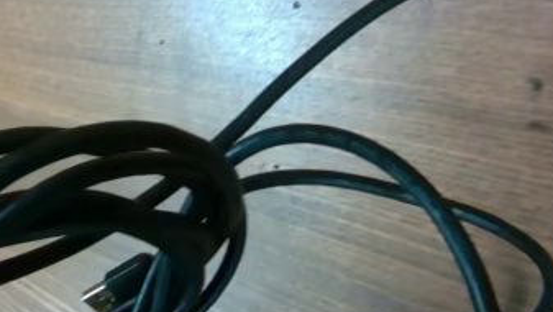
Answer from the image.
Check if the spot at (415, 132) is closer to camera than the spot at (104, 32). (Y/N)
Y
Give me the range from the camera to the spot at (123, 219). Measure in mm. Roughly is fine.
About 109 millimetres
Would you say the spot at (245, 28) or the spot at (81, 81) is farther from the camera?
The spot at (81, 81)
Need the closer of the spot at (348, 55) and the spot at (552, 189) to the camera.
The spot at (552, 189)
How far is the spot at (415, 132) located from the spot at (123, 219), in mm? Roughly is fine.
About 170 millimetres
